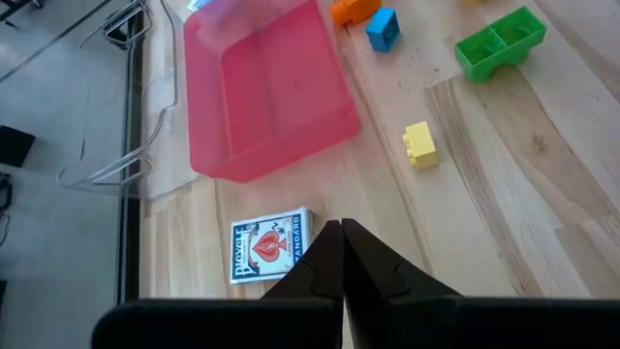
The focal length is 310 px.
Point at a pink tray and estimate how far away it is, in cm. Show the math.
Location: (272, 111)
Edges: (187, 93), (344, 85)
Span in pixels = √((344 − 187)² + (93 − 85)²) = 157 px
Real span ≈ 19.1 cm
Distance from the camera = focal length × real span / span in pixels = 310 × 19.1 / 157 = 37.7 cm
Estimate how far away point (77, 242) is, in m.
1.926
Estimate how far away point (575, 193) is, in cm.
24.2
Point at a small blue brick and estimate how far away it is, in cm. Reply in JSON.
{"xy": [382, 29], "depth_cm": 33.1}
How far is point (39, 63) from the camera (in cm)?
291.3
